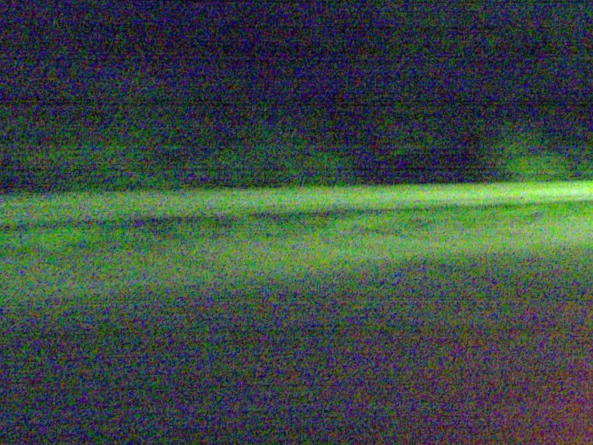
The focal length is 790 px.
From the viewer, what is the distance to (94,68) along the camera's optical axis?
1414cm

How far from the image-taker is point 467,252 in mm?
11038

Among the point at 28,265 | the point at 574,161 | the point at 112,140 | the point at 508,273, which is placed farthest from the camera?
the point at 574,161

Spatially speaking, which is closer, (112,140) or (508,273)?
(508,273)

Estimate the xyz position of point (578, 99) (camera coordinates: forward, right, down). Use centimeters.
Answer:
(2150, 801, -333)

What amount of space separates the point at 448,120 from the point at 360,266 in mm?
13379

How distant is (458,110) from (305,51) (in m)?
4.09

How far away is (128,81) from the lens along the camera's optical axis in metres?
15.0

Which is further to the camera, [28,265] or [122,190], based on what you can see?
[122,190]

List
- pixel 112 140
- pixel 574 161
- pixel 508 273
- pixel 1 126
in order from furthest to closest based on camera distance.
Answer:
pixel 574 161 → pixel 112 140 → pixel 1 126 → pixel 508 273

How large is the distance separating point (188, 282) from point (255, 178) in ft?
24.2

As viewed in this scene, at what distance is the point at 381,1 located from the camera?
21.7m

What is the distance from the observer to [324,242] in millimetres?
12548

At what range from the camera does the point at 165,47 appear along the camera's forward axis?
16069mm

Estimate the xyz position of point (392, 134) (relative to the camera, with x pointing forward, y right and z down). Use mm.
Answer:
(18636, 2279, -1987)

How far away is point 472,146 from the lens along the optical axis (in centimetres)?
1943

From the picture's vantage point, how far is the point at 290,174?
55.6 ft

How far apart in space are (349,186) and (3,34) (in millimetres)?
7426

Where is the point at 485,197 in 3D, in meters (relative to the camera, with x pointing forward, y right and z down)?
(16.33, 3.96, -0.49)

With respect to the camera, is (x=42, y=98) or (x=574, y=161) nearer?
(x=42, y=98)

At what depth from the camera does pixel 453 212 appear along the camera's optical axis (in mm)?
17837

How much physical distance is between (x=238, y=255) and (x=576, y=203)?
1183 centimetres

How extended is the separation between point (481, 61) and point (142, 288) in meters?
13.5
